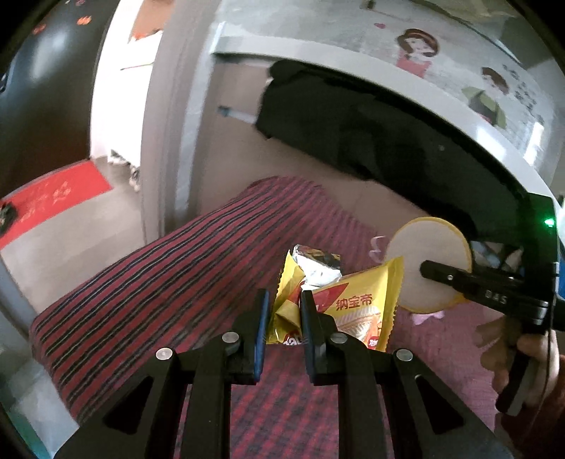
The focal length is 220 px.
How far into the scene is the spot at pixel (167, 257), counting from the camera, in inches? It's about 8.7 in away.
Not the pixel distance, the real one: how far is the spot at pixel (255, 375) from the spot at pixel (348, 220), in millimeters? Straight line: 402 mm.
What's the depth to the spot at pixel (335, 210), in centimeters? Maybe 43.7 cm.
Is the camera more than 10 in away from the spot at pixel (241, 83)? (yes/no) Yes
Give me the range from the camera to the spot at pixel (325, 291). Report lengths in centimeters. The depth is 12.4 cm.
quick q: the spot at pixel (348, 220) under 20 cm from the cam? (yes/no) No
